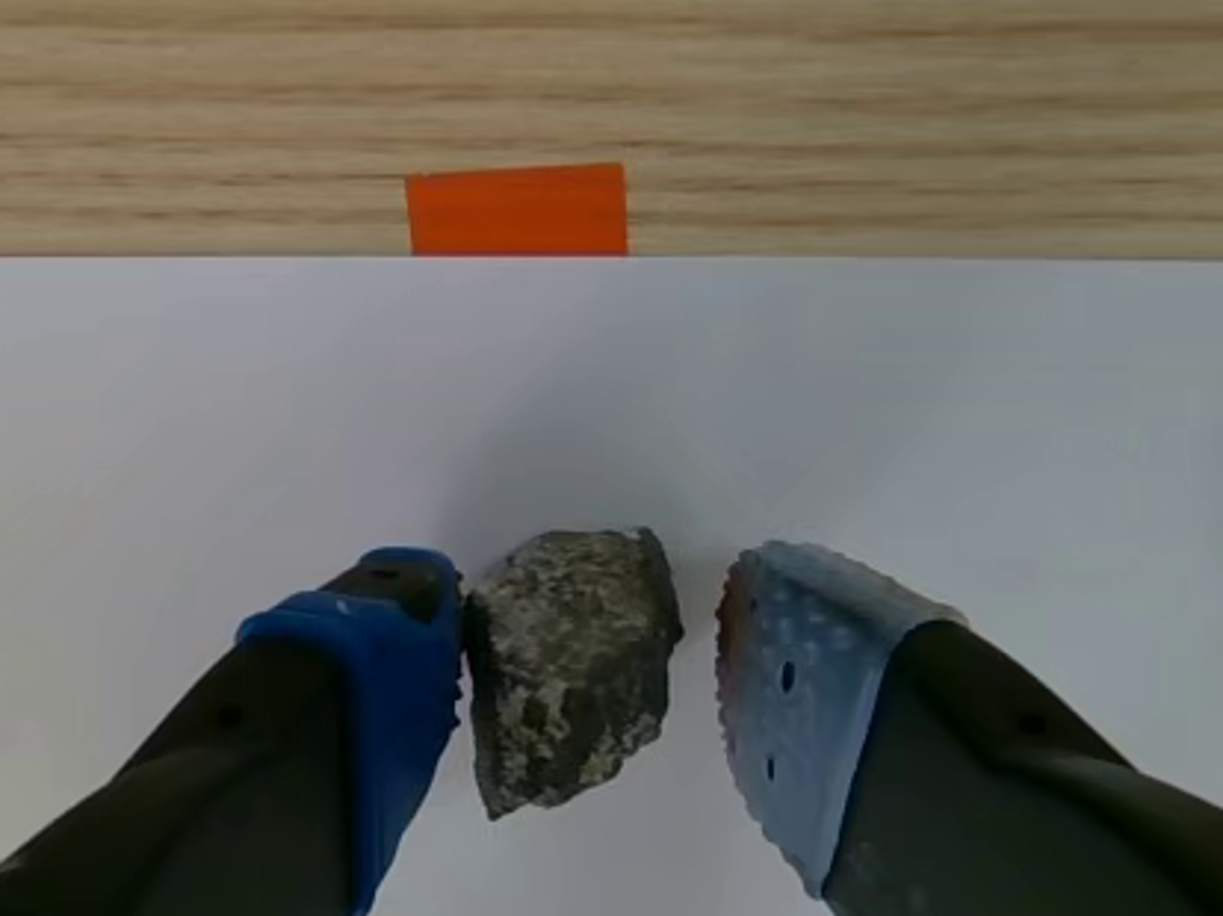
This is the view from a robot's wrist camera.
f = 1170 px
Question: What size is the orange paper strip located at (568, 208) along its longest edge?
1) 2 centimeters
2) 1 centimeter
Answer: 1

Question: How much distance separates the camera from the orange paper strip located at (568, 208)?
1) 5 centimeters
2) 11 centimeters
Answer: 2

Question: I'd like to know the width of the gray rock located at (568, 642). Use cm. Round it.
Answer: 2 centimeters

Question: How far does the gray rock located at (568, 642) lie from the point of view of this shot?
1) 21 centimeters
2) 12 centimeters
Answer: 2

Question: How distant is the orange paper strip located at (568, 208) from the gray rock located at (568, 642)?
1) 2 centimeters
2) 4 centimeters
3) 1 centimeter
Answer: 2

